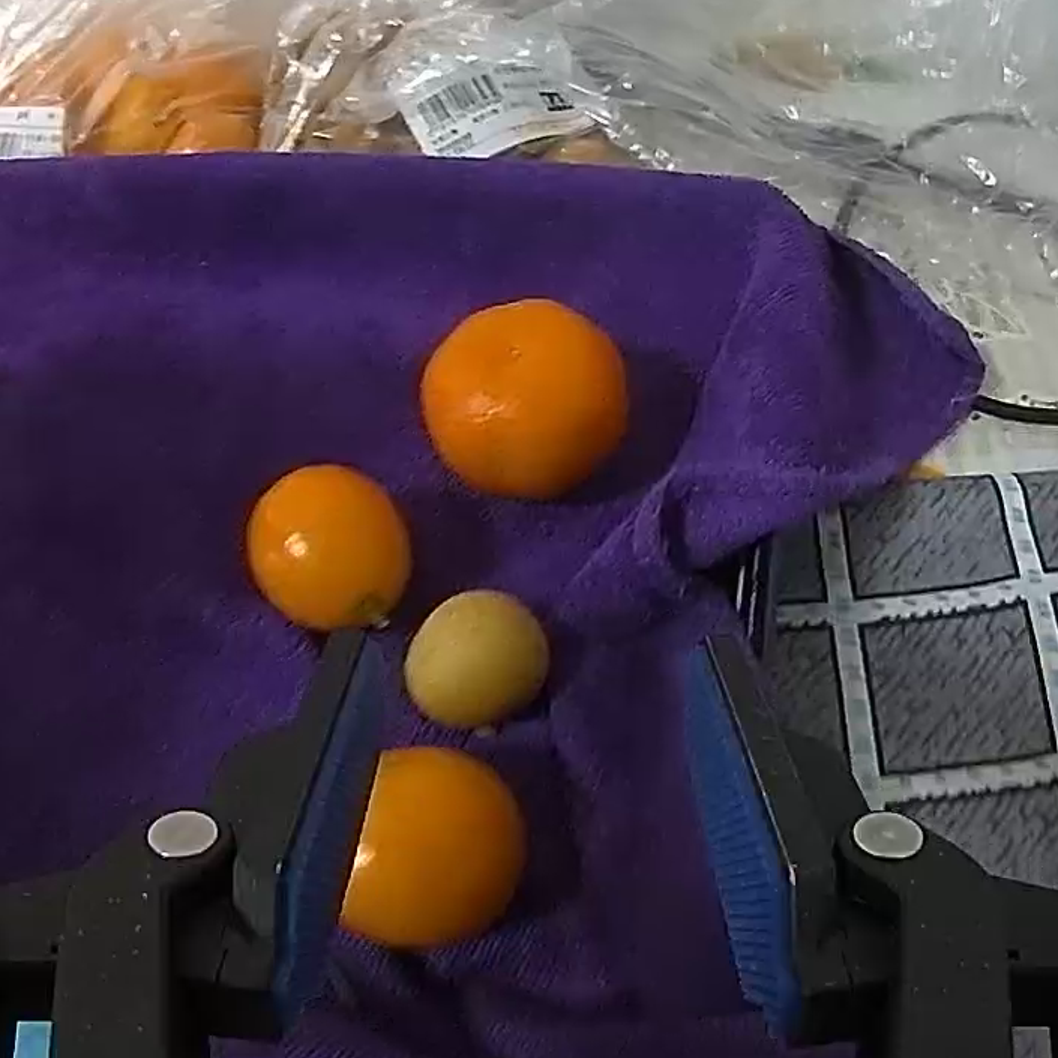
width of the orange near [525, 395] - 1.6 in
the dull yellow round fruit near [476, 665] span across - 0.9 in
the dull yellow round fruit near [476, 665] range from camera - 6.1 in
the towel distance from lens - 7.1 in
